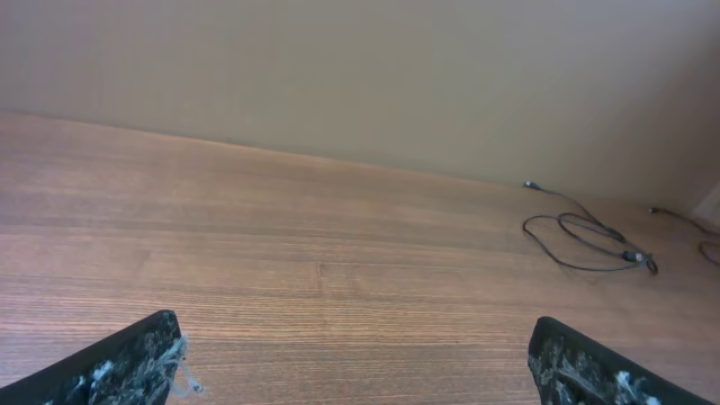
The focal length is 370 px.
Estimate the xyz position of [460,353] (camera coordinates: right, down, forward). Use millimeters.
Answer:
(90, 135, 328)

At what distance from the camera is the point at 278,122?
60.1cm

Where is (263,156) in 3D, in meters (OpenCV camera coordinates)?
(-0.152, -0.074, 0.573)

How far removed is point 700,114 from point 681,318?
514mm

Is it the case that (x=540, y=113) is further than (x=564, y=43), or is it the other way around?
(x=540, y=113)

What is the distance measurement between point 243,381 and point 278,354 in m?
0.03

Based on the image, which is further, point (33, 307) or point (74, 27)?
point (74, 27)

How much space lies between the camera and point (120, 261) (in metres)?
0.33

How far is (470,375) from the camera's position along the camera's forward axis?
0.31 m

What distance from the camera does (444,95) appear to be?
62.6 centimetres

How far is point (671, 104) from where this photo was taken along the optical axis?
2.338 feet

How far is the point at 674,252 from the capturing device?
2.112 ft

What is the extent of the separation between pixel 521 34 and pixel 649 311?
0.45 meters

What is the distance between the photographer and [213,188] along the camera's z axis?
0.46 m

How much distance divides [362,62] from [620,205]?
2.121ft

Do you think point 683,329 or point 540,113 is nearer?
point 683,329

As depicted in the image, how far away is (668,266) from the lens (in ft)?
1.93

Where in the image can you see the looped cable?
(585,241)
